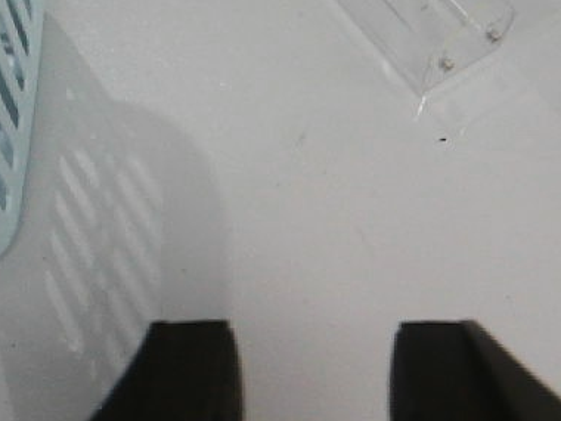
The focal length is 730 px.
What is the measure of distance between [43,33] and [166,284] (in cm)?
15.4

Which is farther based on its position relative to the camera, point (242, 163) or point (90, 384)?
point (242, 163)

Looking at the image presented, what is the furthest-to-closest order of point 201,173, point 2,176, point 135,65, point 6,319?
point 135,65
point 201,173
point 6,319
point 2,176

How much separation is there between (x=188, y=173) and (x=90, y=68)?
0.079m

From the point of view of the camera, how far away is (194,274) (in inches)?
13.08

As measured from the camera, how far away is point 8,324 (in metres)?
0.322

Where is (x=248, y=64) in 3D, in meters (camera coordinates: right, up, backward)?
(-0.017, 0.076, -0.377)

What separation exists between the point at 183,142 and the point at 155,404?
274 millimetres

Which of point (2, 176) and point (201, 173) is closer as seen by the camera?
point (2, 176)

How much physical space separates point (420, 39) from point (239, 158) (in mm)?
119

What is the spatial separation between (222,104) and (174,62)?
1.38 inches

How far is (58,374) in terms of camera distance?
0.314m

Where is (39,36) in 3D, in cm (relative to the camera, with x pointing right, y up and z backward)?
(-11.8, 8.5, -35.7)

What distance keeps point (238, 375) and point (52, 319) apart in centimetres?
23.8

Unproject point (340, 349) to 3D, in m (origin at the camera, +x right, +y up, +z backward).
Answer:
(0.026, -0.060, -0.319)

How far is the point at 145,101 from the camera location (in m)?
0.367

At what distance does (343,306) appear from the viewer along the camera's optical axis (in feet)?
1.072

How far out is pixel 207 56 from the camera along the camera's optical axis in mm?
378

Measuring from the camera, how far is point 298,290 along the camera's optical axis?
1.081 feet

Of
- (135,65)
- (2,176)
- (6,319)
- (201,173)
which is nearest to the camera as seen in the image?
(2,176)

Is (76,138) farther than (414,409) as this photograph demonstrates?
Yes

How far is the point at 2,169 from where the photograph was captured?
0.975ft

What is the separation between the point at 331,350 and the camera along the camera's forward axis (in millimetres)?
319
